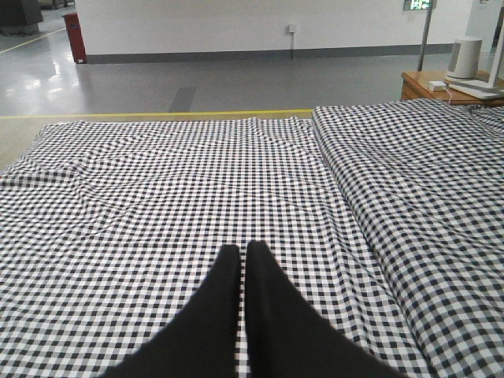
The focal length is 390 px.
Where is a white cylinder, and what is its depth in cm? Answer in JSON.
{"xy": [462, 67], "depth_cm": 180.3}
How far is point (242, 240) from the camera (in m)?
0.840
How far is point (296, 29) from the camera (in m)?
4.591
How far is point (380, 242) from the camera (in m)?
0.750
